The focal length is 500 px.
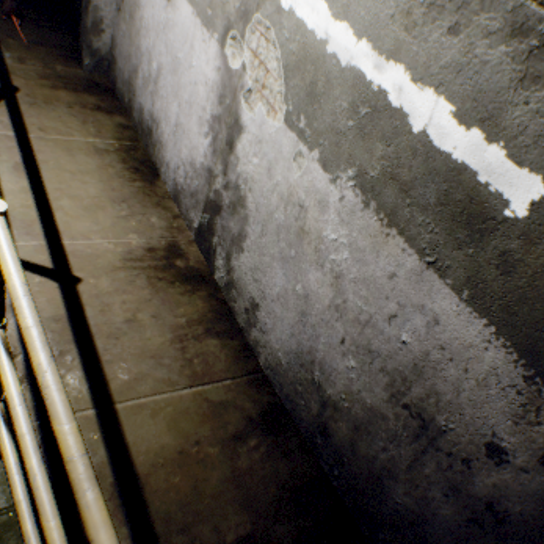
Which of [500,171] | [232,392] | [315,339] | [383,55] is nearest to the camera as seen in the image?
[500,171]

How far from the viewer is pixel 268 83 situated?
2737 mm

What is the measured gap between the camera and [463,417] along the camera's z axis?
6.21ft

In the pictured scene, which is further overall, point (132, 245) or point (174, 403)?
point (132, 245)

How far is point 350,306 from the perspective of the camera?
234 cm

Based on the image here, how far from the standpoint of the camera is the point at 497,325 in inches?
67.8

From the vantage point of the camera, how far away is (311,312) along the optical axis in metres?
2.59

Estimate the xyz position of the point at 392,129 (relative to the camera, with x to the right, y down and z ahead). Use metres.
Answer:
(0.49, -0.56, 1.99)

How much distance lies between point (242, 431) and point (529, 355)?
157 centimetres

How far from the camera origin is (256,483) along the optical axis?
8.13 ft

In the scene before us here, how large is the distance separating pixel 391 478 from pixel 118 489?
48.7 inches

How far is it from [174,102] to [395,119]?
233cm

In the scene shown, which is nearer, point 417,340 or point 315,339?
point 417,340

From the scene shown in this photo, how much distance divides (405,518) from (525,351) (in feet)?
3.46

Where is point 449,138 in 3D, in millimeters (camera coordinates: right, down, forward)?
(638, -472, 1775)

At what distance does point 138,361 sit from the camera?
2.80 meters

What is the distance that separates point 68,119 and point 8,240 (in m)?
3.29

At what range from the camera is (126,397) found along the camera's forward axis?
2606mm

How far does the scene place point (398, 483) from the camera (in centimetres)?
222

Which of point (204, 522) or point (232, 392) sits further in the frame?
point (232, 392)

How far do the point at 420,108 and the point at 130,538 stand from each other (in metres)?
2.09

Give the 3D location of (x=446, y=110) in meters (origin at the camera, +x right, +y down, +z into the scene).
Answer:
(0.62, -0.57, 1.76)

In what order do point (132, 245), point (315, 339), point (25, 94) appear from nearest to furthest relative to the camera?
1. point (315, 339)
2. point (132, 245)
3. point (25, 94)
